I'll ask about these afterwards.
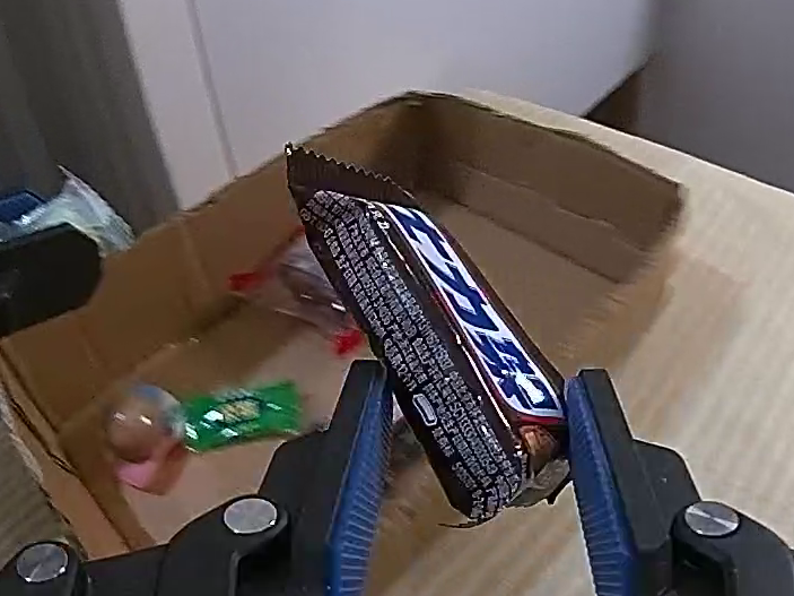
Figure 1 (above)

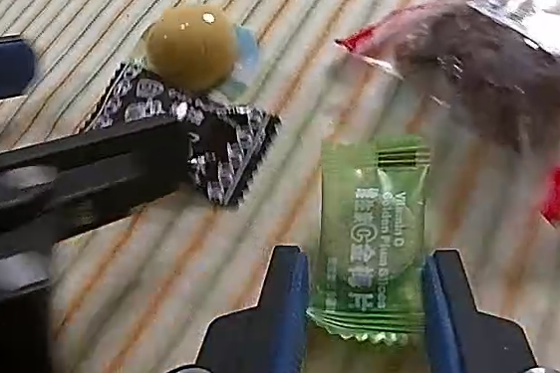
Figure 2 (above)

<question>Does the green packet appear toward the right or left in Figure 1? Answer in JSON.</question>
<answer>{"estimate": "left"}</answer>
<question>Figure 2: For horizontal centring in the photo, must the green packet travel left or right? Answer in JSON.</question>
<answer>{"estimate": "left"}</answer>
